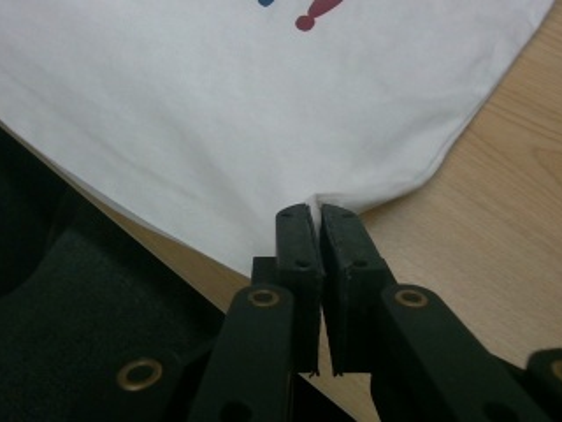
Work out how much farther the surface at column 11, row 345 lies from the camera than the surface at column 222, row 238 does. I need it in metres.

0.03

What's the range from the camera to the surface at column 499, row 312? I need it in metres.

0.15

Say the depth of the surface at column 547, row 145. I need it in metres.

0.17

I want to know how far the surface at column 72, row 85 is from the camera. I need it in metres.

0.18

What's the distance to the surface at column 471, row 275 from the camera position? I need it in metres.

0.15

